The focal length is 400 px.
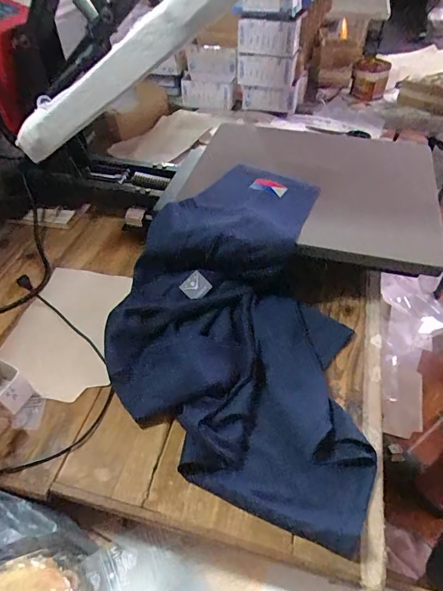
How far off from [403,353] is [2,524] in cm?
136.4

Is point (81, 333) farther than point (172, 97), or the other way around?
point (172, 97)

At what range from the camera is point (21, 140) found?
0.629 m

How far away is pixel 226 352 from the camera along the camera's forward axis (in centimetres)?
62.1

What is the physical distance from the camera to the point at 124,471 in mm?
523

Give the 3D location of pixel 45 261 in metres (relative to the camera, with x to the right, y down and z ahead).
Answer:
(-0.360, -0.070, 0.826)

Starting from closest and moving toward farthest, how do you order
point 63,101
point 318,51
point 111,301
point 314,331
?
point 63,101
point 314,331
point 111,301
point 318,51

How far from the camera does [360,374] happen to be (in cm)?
62.7

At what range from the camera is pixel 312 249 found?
2.133 feet

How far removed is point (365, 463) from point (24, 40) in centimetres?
90.2

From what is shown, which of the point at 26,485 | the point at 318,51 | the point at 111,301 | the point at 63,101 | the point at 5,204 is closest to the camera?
the point at 26,485

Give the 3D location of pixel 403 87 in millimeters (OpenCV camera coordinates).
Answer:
(554, -634, 1228)

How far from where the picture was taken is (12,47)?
725 mm

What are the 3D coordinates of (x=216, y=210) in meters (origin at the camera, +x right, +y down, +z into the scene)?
(-0.007, -0.139, 0.661)

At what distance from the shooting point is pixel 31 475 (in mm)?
521

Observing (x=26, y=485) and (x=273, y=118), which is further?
(x=273, y=118)

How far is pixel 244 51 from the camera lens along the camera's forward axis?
3.552 feet

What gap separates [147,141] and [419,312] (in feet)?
4.046

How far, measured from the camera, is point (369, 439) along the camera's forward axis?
1.810 ft

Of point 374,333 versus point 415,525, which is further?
point 415,525

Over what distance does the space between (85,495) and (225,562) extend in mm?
198

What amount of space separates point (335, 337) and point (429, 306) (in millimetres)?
1184

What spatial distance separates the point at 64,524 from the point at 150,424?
0.528 ft
